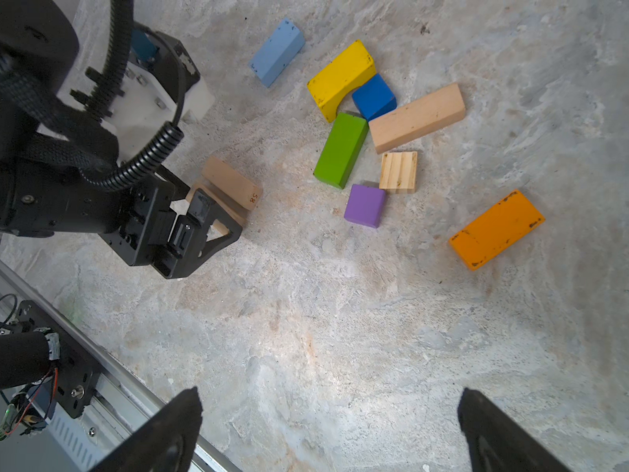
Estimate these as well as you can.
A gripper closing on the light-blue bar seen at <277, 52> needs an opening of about 3.3 cm.
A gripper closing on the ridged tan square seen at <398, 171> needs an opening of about 2.9 cm.
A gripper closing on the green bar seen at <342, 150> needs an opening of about 3.3 cm.
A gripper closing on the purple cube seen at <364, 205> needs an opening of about 3.1 cm.
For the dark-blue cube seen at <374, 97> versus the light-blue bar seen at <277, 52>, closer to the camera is the dark-blue cube.
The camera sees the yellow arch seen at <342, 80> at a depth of 23.5 cm.
